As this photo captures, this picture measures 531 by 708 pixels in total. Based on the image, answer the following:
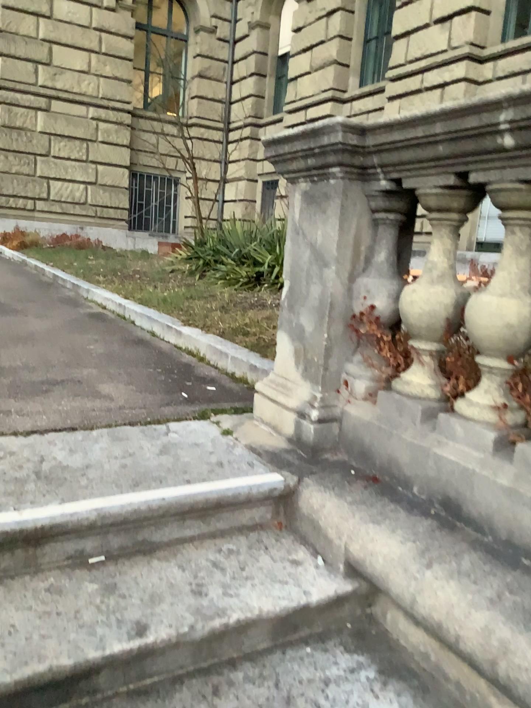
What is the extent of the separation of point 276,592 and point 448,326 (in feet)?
2.84

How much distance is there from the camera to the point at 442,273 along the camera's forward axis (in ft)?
5.70

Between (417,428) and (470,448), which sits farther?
(417,428)

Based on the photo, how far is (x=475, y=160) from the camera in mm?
1473

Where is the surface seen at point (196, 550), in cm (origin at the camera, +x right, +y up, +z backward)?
(-19, -56, -160)

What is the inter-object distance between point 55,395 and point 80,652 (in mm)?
1390

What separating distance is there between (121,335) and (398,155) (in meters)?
2.64

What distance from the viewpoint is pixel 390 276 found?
194 centimetres

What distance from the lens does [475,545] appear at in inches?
56.4

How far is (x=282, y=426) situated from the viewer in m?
2.11

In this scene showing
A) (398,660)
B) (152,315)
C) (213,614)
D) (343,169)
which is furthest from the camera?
(152,315)

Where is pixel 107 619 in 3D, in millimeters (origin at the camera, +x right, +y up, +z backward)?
(-346, -604, -1292)

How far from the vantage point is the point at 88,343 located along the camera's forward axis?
3539mm

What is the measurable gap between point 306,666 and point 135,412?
3.87 ft

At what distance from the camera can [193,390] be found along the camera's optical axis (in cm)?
266

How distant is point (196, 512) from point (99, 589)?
348 mm

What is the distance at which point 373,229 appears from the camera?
1.92 m

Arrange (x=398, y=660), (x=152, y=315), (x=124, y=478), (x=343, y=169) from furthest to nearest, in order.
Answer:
(x=152, y=315) → (x=343, y=169) → (x=124, y=478) → (x=398, y=660)

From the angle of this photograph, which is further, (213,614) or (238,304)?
(238,304)

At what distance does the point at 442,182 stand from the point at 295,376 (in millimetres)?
815

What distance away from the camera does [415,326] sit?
172cm

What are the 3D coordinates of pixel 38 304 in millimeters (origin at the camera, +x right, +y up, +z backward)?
(-1834, 341, -4754)
